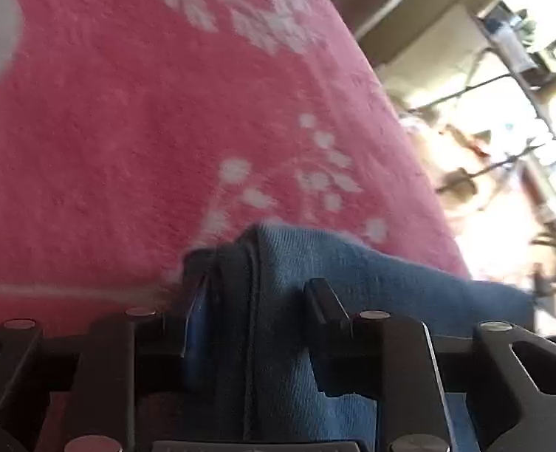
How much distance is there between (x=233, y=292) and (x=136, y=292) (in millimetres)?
58

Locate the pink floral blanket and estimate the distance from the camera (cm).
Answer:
[78,28], 24.2 cm

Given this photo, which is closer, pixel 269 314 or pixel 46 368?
pixel 46 368

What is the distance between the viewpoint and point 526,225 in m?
2.241

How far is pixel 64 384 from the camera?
0.091 meters

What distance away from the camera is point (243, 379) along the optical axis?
0.478ft

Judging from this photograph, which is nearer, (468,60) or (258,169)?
(258,169)

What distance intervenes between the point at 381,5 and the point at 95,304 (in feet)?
4.595

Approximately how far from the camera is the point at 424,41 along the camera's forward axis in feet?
5.229

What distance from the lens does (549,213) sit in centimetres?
233.8

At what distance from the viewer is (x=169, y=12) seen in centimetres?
30.4

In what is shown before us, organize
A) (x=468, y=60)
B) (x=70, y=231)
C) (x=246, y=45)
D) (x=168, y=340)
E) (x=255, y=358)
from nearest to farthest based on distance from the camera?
(x=168, y=340), (x=255, y=358), (x=70, y=231), (x=246, y=45), (x=468, y=60)

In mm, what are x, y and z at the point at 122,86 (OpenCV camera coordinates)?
(-73, -64, 243)

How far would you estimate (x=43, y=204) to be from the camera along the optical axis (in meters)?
0.183

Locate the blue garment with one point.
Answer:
(372,294)

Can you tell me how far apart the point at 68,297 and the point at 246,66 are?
0.205 metres

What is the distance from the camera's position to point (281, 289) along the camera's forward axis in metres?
0.155

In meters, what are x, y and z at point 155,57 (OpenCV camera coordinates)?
(-0.064, -0.087, 0.271)

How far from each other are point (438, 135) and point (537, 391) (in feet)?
6.666
